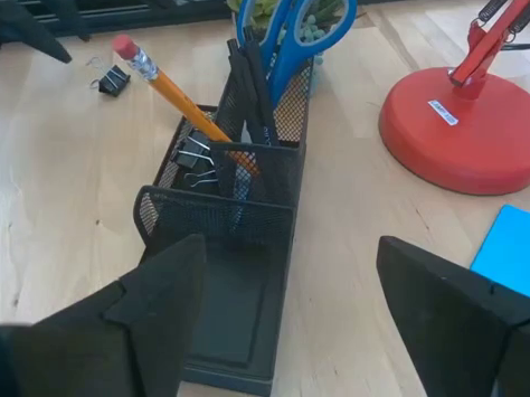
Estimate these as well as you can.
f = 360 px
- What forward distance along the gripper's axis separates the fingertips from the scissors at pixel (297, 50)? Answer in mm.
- 164 mm
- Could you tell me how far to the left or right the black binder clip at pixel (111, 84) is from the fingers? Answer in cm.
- 17.1 cm to the left
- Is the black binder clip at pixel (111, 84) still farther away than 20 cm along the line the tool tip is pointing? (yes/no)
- yes
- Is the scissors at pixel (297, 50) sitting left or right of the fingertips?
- right
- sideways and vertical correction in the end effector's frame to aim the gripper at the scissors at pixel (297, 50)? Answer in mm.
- 13 mm to the right and 61 mm up
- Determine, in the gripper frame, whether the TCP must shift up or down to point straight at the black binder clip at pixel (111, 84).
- up
